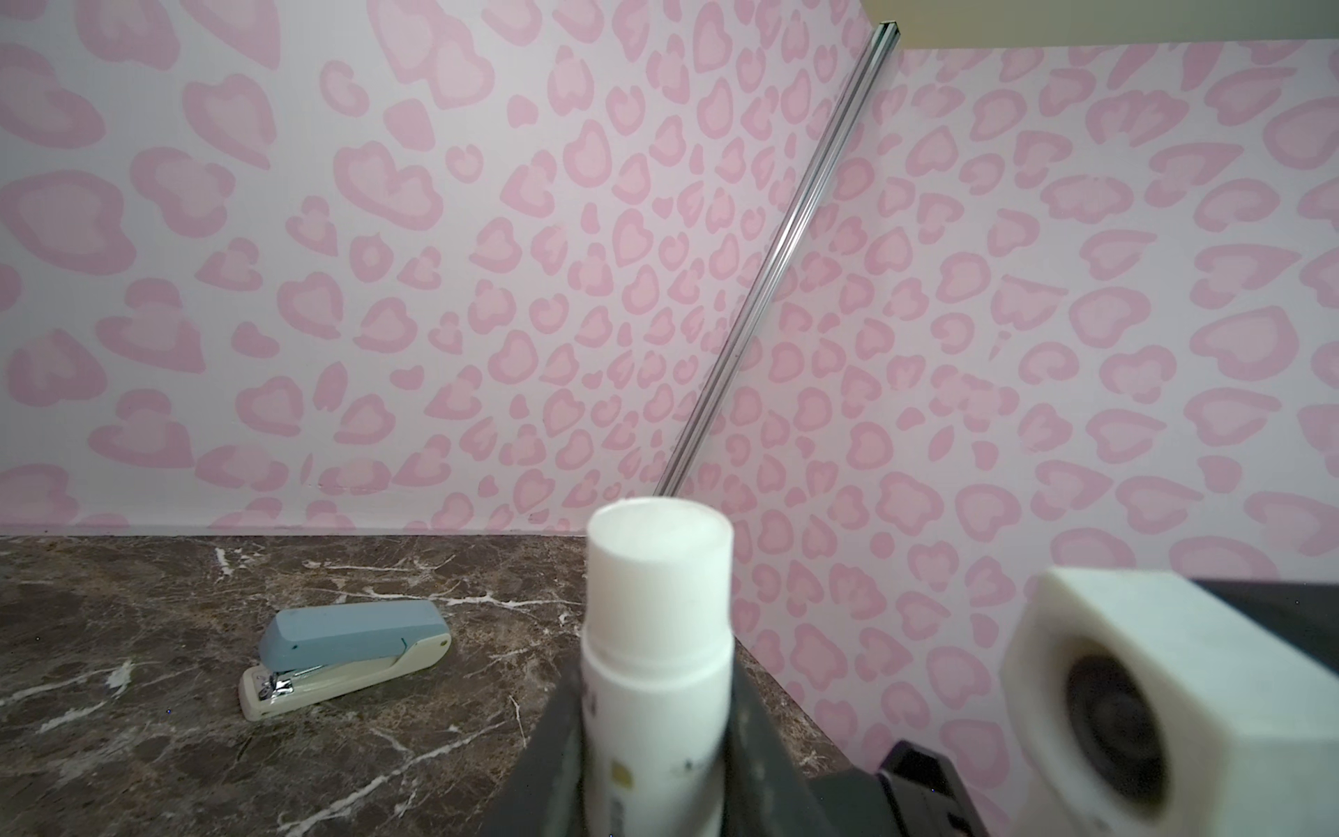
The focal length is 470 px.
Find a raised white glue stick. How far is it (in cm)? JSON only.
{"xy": [654, 580], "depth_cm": 6.4}
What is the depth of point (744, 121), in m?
0.728
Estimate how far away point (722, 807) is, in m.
0.077
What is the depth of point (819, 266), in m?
0.834
